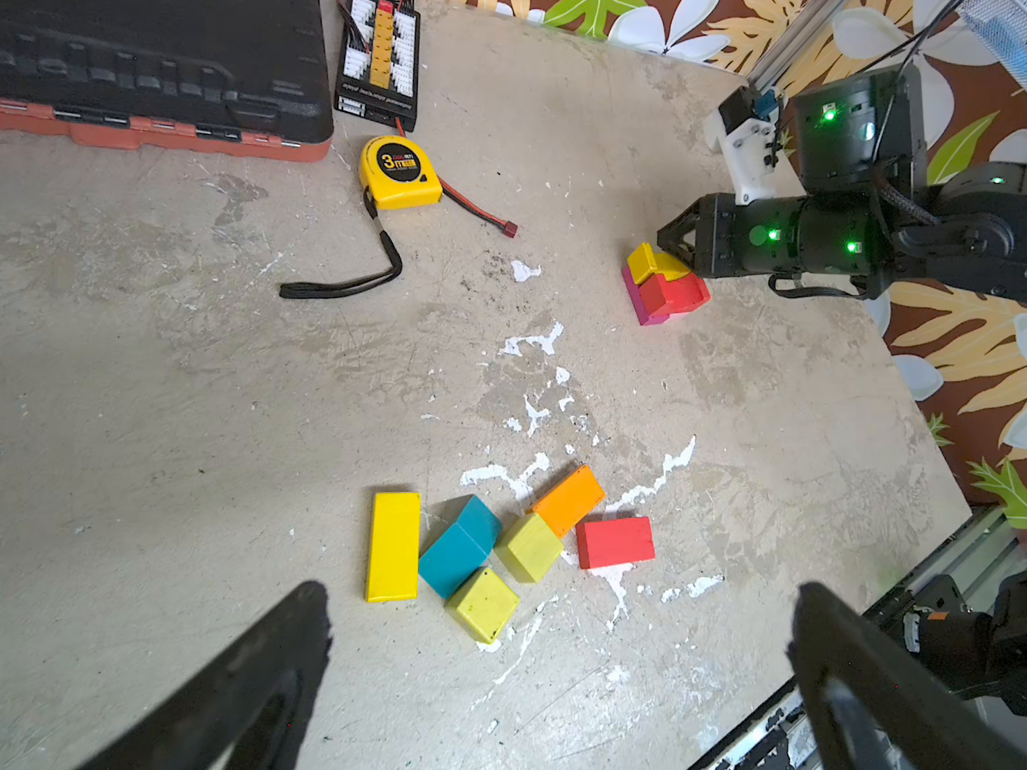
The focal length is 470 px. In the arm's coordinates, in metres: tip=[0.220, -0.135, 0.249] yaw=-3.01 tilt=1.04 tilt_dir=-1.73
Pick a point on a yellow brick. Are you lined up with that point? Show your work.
Yellow brick: pixel (393, 558)
Spot straight below the gripper: (381, 623)
Gap right in the picture: about 0.000 m
Gap up in the picture: about 0.032 m
Picture right, in the arm's axes = (cos(yaw), sin(yaw)) = (cos(-3.01), sin(-3.01)) = (-0.991, -0.131)
Picture up, in the arm's axes = (-sin(yaw), cos(yaw)) = (0.131, -0.991)
Move = gap right * picture right + gap up * picture up = 0.000 * (-0.991, -0.131) + 0.032 * (0.131, -0.991) = (0.004, -0.032) m
New position = tip + move = (0.220, -0.135) + (0.004, -0.032) = (0.224, -0.167) m
Length of the move = sqrt(0.004^2 + (-0.032)^2) = 0.032 m
Lined up (within 0.02 m)? 0.032 >= 0.02, so no
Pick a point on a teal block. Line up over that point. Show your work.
Teal block: pixel (454, 558)
Spot straight below the gripper: (381, 623)
Gap right in the picture: about 0.036 m
Gap up in the picture: about 0.034 m
Picture right, in the arm's axes = (cos(yaw), sin(yaw)) = (cos(-3.01), sin(-3.01)) = (-0.991, -0.131)
Picture up, in the arm's axes = (-sin(yaw), cos(yaw)) = (0.131, -0.991)
Move = gap right * picture right + gap up * picture up = 0.036 * (-0.991, -0.131) + 0.034 * (0.131, -0.991) = (-0.031, -0.038) m
New position = tip + move = (0.220, -0.135) + (-0.031, -0.038) = (0.189, -0.173) m
Length of the move = sqrt((-0.031)^2 + (-0.038)^2) = 0.049 m
Lined up to begin with (within 0.02 m)? 0.049 >= 0.02, so no
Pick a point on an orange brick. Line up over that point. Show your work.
Orange brick: pixel (579, 494)
Spot straight below the gripper: (381, 623)
Gap right in the picture: about 0.128 m
Gap up in the picture: about 0.078 m
Picture right, in the arm's axes = (cos(yaw), sin(yaw)) = (cos(-3.01), sin(-3.01)) = (-0.991, -0.131)
Picture up, in the arm's axes = (-sin(yaw), cos(yaw)) = (0.131, -0.991)
Move = gap right * picture right + gap up * picture up = 0.128 * (-0.991, -0.131) + 0.078 * (0.131, -0.991) = (-0.117, -0.094) m
New position = tip + move = (0.220, -0.135) + (-0.117, -0.094) = (0.103, -0.229) m
Length of the move = sqrt((-0.117)^2 + (-0.094)^2) = 0.150 m
Lined up to begin with (within 0.02 m)? 0.150 >= 0.02, so no
